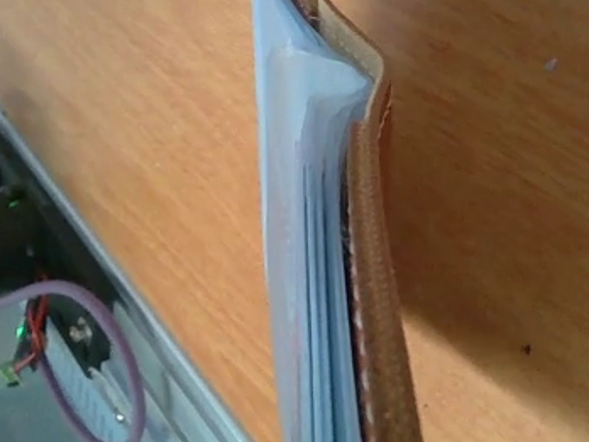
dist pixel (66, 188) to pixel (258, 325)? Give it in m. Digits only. 0.190
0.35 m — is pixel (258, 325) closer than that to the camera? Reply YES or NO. YES
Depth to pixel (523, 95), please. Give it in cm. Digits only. 14.4
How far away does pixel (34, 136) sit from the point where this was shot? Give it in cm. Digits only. 41.4
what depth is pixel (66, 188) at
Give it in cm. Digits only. 38.5
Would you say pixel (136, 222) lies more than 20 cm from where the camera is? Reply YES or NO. YES
